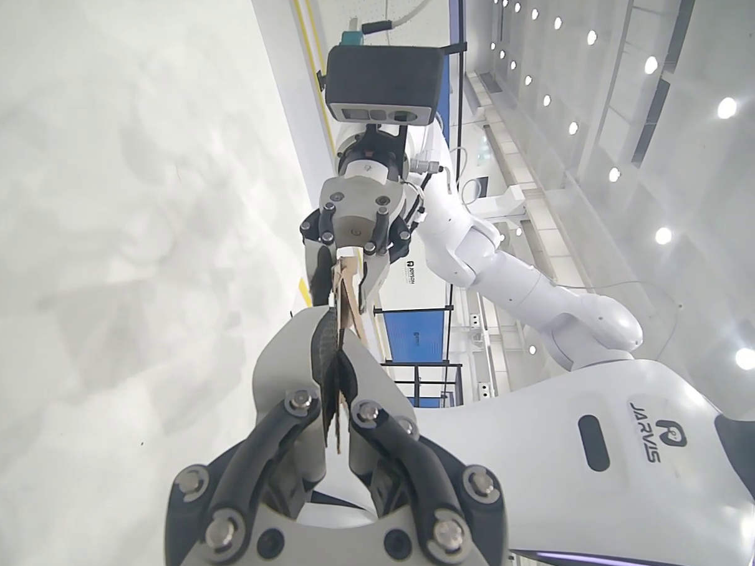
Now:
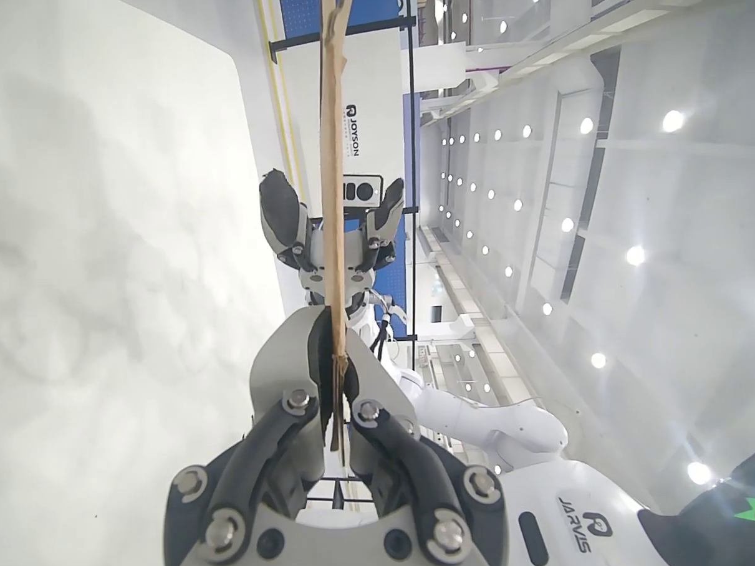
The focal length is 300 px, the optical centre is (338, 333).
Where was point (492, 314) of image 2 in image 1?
[547, 183]
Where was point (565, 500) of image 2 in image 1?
[638, 406]
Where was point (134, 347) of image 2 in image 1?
[137, 265]
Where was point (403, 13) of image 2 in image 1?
out of view
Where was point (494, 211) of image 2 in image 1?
[560, 47]
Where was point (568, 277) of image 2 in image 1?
[644, 134]
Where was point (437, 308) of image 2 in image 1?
[483, 180]
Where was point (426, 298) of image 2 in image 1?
[470, 168]
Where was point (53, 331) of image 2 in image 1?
[25, 261]
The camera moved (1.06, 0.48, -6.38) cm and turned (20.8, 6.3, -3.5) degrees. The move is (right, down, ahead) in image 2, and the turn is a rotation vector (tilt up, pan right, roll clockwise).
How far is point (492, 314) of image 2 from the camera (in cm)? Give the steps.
Match in image 1: (547, 183)
Lens distortion: too large to triangulate
Depth ≈ 606.2 cm
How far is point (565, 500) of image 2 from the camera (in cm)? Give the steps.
Match in image 1: (638, 406)
Lens distortion: too large to triangulate
Depth ≈ 37.7 cm
